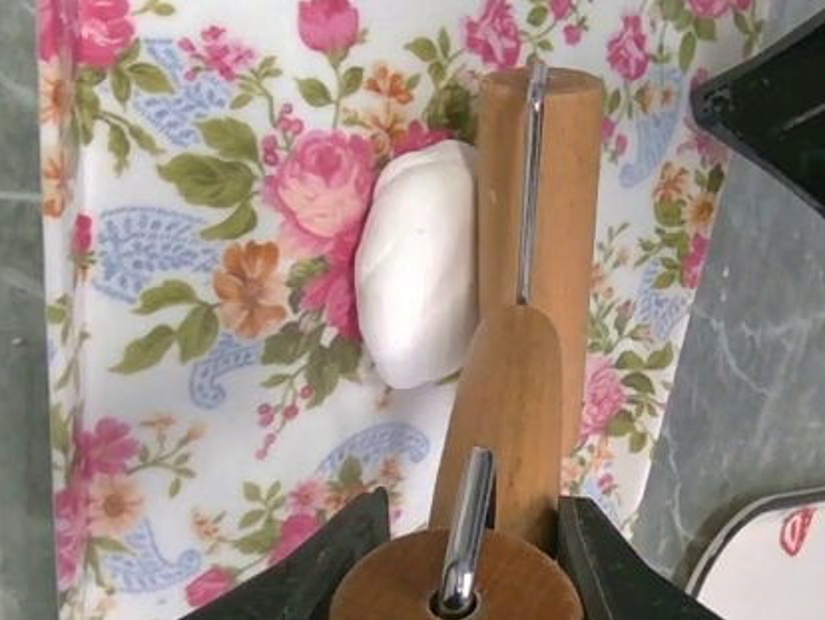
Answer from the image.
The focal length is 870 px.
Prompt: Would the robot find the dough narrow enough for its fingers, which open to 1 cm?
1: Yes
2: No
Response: 2: No

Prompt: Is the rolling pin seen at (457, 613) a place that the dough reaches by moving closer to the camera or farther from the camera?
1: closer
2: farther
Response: 1: closer

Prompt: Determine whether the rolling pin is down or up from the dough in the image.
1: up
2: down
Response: 2: down

